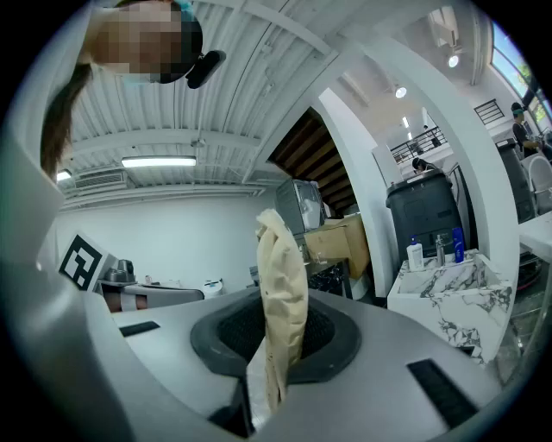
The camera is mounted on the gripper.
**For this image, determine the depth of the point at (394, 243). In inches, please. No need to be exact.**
48in or so.

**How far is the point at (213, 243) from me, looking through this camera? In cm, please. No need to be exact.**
The camera is 283cm from the point at (213, 243).

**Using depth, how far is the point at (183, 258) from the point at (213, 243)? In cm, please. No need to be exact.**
Just about 76cm.

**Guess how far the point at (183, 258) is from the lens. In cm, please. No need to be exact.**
I'd say 242cm.

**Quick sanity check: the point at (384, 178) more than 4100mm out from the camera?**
No

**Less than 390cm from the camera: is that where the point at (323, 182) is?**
Yes

